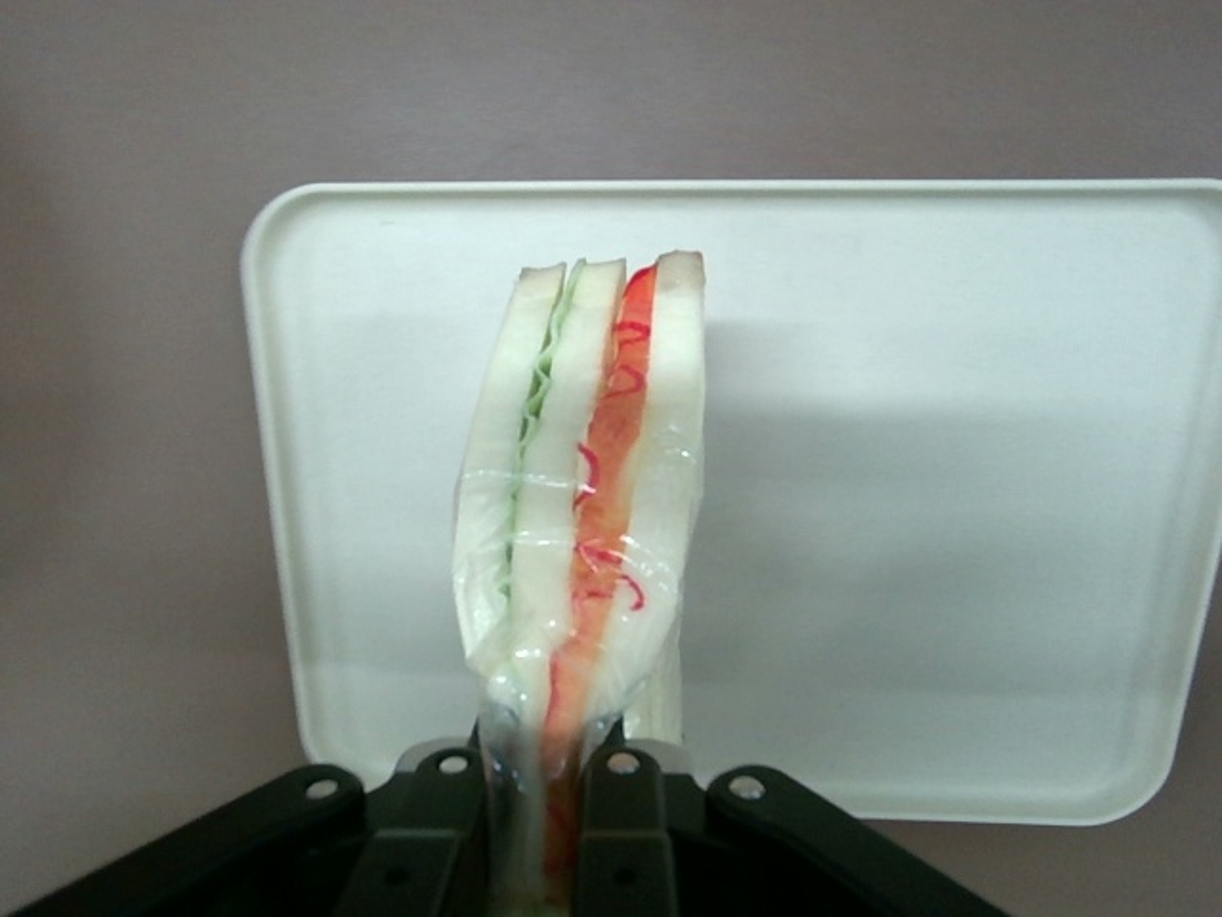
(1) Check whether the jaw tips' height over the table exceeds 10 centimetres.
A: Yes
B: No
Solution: A
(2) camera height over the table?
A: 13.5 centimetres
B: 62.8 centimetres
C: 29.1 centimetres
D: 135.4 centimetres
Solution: C
